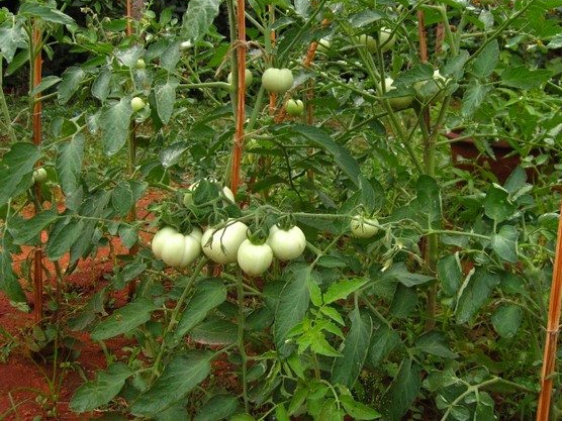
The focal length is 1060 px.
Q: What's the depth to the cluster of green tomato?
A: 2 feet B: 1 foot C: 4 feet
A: C
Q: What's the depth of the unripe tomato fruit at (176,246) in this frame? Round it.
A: 4 feet.
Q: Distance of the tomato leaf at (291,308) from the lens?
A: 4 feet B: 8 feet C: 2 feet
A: A
